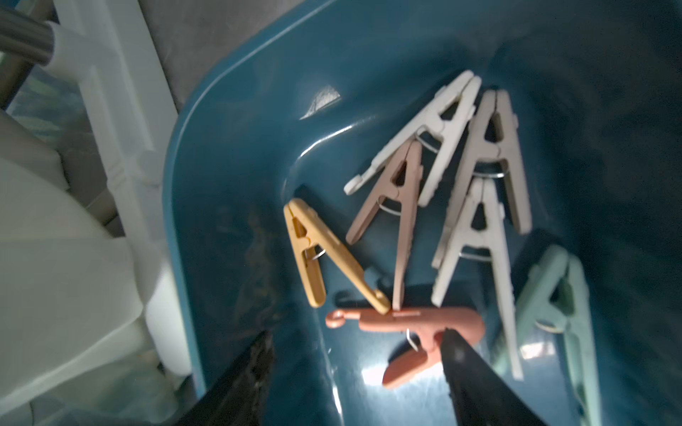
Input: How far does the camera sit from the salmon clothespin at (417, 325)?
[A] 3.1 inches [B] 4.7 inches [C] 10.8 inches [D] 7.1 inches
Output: [B]
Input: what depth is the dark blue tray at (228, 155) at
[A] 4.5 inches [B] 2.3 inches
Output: [A]
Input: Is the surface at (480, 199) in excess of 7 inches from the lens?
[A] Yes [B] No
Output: [B]
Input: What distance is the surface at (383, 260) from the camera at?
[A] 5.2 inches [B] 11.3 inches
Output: [A]
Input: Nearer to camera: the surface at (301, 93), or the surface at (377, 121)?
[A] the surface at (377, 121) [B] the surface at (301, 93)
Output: [B]
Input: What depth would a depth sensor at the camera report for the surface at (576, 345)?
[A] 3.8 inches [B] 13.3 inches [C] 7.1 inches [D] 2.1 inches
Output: [A]
